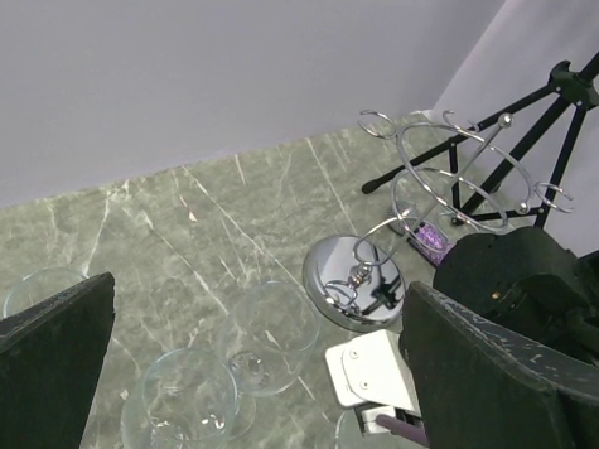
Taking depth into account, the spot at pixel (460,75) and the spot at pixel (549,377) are 102.7 centimeters apart.
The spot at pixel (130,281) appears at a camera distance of 56.4 centimeters.
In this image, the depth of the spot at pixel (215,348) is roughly 54.7 centimeters.
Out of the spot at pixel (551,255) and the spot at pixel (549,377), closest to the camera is the spot at pixel (549,377).
